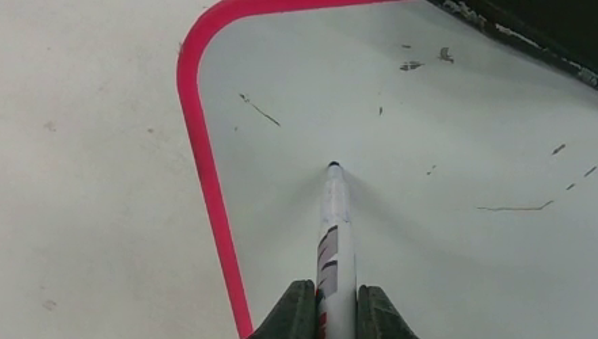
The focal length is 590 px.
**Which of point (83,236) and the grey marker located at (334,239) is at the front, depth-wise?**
the grey marker located at (334,239)

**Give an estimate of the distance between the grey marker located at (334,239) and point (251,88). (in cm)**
5.5 centimeters

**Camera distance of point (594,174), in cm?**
18.1 centimeters

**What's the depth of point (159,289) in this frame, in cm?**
38.0 centimeters

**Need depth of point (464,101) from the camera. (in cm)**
17.5 centimeters

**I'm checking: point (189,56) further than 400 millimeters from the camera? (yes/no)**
no

